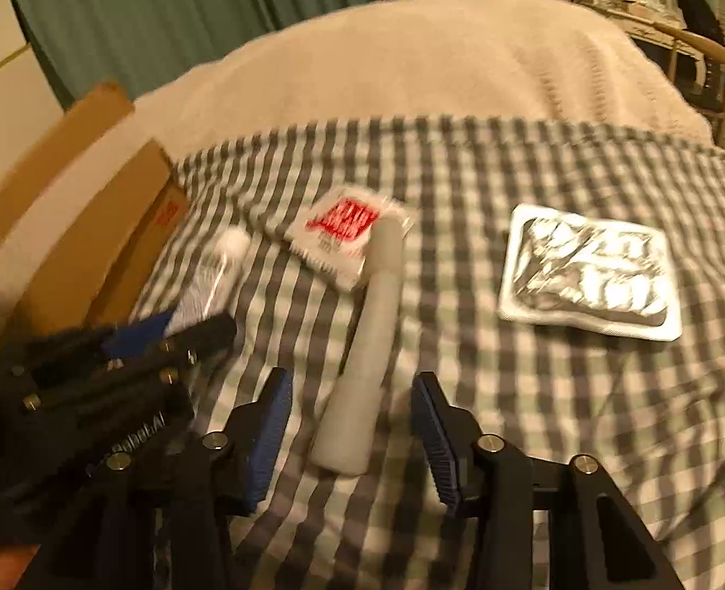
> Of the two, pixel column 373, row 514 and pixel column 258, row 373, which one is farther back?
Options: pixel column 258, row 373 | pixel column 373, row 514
pixel column 258, row 373
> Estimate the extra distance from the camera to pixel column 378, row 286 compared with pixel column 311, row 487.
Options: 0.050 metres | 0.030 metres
0.030 metres
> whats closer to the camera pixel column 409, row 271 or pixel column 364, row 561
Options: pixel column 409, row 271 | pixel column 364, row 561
pixel column 364, row 561
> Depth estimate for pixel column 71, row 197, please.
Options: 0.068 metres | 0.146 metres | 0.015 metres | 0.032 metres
0.146 metres
